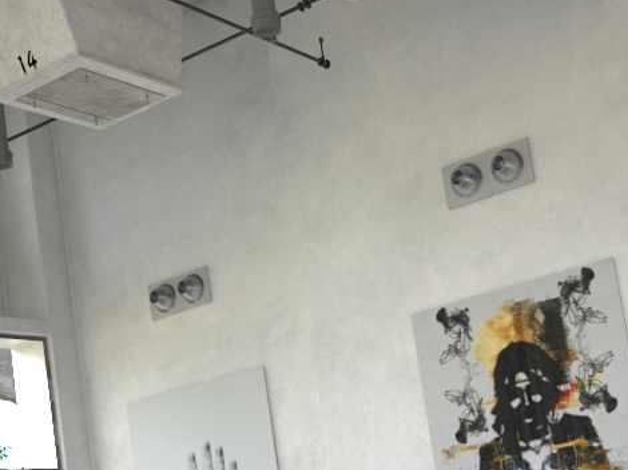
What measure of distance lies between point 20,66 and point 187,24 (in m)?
5.31

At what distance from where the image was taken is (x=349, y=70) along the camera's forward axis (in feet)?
43.7

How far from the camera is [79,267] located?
16.3m

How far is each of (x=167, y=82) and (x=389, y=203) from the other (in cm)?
296

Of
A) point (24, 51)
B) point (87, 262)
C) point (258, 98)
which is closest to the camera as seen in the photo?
point (24, 51)

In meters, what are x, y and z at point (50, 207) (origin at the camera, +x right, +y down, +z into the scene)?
(-3.51, -0.33, 16.53)

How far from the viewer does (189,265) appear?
15104 millimetres

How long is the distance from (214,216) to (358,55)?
2.96 meters

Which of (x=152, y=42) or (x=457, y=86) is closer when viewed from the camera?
(x=152, y=42)

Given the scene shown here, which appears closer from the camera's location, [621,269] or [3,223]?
[621,269]

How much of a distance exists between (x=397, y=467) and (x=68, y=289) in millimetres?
6081

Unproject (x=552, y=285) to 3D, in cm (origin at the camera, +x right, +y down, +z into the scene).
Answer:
(233, 48, 1137)

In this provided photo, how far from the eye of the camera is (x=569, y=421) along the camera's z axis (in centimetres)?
1104

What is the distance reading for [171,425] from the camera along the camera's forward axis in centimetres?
1490

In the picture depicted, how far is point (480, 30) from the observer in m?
12.3

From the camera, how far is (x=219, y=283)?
14.7 metres

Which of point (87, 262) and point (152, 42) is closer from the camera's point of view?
point (152, 42)

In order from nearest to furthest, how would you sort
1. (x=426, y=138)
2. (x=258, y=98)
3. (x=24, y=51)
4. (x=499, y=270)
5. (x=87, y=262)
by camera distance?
(x=24, y=51) → (x=499, y=270) → (x=426, y=138) → (x=258, y=98) → (x=87, y=262)

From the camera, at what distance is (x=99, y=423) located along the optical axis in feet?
51.7

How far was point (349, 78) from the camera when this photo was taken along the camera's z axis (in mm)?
13322

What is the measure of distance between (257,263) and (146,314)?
1927mm

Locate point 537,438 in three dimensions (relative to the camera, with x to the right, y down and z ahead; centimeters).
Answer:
(218, 198, 1123)

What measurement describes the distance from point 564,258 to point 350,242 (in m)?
2.63
